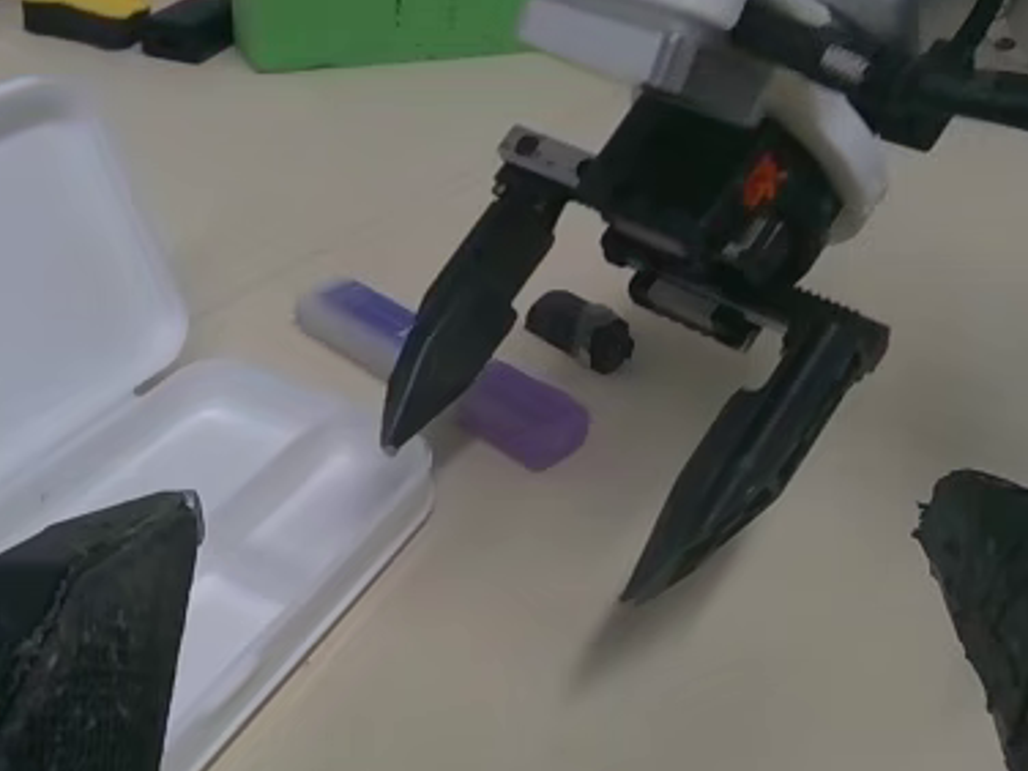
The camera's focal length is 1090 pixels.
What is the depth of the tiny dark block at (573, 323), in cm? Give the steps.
Physical size ≈ 3.9 cm
Edge pixels: (536, 301), (631, 357)
Size in pixels = √((631 − 536)² + (357 − 301)²) = 110 px
Distance from the camera = focal length × physical size ÷ size in pixels = 1090 × 3.9 ÷ 110 = 38.6 cm
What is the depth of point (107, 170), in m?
0.32
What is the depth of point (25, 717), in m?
0.07
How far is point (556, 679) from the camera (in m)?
0.25
